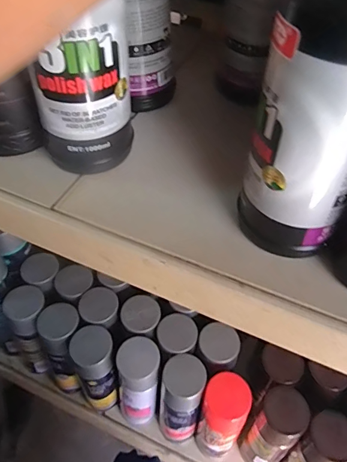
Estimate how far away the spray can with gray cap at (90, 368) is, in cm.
66.3
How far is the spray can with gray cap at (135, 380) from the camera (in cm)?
65.2
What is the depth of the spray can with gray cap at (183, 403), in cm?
63.5
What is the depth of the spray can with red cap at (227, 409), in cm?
61.5
